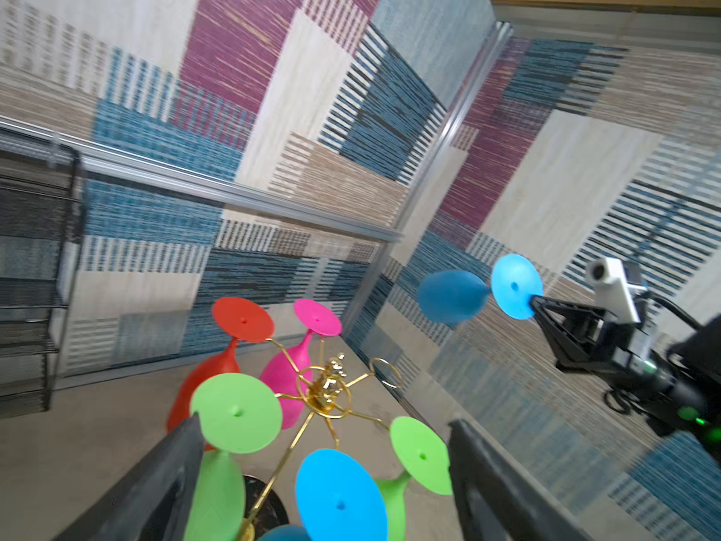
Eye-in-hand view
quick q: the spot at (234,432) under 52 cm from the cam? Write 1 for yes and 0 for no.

1

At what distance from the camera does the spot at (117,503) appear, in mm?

56 mm

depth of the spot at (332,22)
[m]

0.491 m

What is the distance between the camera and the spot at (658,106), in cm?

65.2 cm

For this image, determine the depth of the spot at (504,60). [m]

0.820 m

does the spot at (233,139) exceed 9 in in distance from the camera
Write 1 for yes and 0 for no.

1

